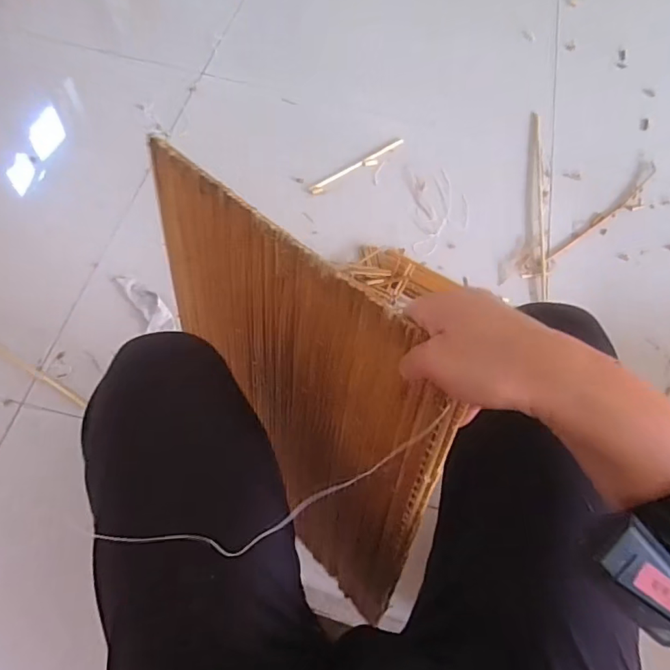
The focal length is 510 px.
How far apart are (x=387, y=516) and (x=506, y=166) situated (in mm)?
886

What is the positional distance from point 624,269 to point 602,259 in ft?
0.149

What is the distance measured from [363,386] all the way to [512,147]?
3.057 feet

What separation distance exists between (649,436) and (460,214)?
0.830 meters

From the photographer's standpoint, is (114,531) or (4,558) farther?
(4,558)

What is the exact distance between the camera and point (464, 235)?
3.240ft

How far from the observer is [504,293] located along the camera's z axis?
0.941m

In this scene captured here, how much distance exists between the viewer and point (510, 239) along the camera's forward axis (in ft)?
3.249

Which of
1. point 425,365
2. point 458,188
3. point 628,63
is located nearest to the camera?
point 425,365

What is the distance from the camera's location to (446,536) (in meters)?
0.445

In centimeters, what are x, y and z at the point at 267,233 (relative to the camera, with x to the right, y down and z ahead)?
(-5.5, -8.2, 40.5)

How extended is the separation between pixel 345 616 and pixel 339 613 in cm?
1.0

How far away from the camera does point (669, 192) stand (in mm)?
1064

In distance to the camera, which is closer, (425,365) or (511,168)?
(425,365)

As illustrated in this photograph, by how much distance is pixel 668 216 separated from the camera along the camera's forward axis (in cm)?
103.7

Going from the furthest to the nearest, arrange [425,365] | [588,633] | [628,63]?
[628,63] → [588,633] → [425,365]

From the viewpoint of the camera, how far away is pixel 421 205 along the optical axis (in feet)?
3.314

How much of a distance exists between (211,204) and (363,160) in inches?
26.03

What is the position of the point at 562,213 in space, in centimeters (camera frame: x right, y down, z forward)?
(46.4, -24.8, 103.0)

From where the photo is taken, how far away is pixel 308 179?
1.007m

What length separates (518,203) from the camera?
3.379 feet

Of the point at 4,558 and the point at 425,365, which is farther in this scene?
the point at 4,558

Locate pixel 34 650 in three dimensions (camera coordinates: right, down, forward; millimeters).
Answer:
(-399, 418, 670)
